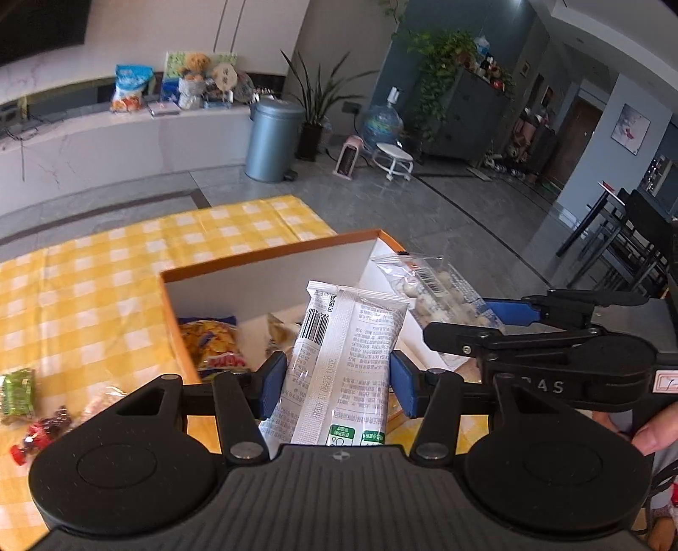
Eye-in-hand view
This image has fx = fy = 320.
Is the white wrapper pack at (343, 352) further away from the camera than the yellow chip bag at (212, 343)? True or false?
false
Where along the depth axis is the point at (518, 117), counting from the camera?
approximately 3.48 metres
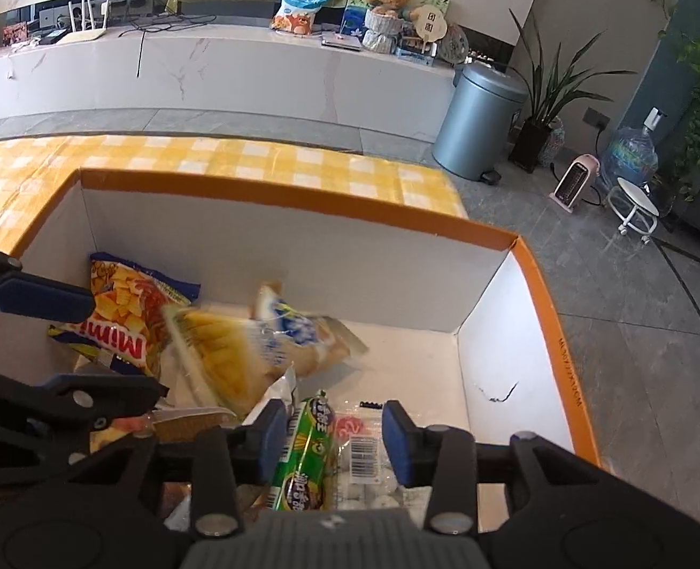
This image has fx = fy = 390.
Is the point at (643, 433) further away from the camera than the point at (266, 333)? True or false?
true
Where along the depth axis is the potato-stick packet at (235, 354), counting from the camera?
approximately 0.21 metres
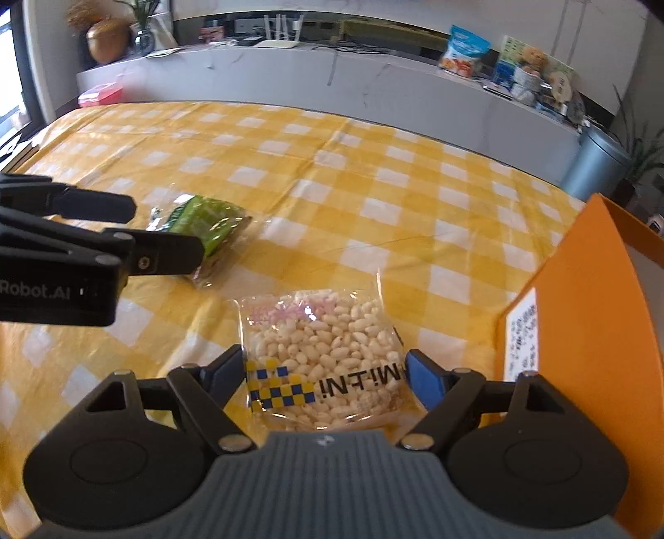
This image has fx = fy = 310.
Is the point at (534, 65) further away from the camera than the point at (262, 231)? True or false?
true
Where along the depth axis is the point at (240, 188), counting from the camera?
approximately 0.25 metres
